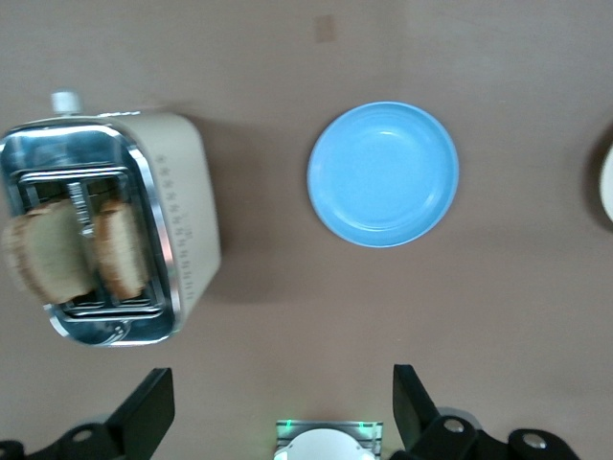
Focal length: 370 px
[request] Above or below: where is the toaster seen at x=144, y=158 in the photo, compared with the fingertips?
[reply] Above
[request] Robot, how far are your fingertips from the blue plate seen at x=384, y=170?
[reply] 39.2cm
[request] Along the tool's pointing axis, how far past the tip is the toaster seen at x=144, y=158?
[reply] 19.3cm
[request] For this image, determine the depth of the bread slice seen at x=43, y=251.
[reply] 35.1cm
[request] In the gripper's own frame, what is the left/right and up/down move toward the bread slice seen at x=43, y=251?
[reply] Left by 24.4cm, up by 2.9cm
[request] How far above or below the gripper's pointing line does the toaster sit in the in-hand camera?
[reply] Up by 11.7cm
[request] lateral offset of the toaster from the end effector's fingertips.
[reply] Left by 14.5cm
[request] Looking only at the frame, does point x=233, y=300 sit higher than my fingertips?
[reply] Yes
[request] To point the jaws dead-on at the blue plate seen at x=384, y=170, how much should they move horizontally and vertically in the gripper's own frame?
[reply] Right by 11.3cm, up by 11.9cm
